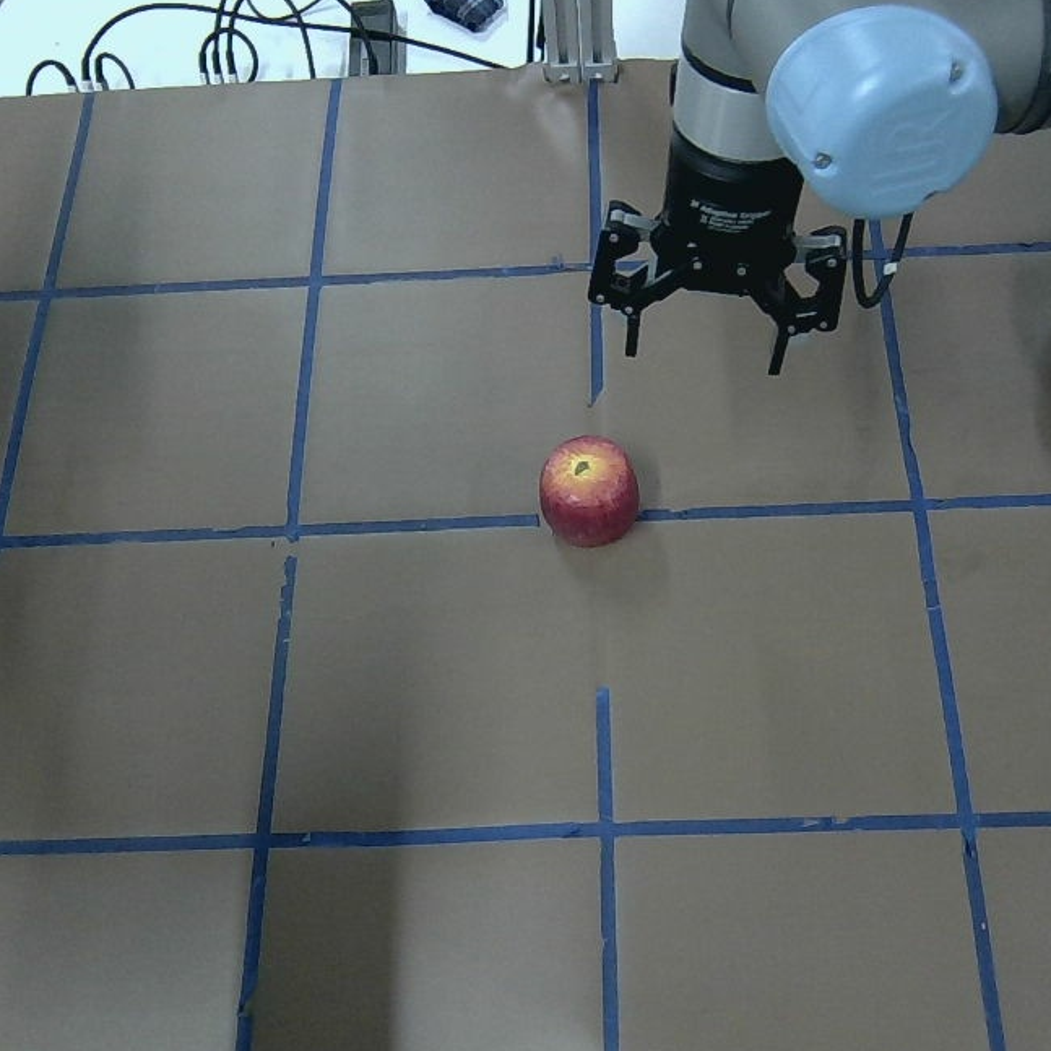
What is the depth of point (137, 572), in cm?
89.0
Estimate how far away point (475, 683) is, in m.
0.83
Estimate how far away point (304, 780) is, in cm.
80.9
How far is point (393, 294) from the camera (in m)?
0.98
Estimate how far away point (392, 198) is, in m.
1.03
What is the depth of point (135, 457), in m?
0.94
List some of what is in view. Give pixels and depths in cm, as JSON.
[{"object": "dark blue checkered pouch", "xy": [467, 2], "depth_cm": 121.1}, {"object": "black cables on desk", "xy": [270, 28], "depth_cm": 122.9}]
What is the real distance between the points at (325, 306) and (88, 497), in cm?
25.4
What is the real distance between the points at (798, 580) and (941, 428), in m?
0.18
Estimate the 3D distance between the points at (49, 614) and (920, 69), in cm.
74.2
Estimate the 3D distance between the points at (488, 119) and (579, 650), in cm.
52.7
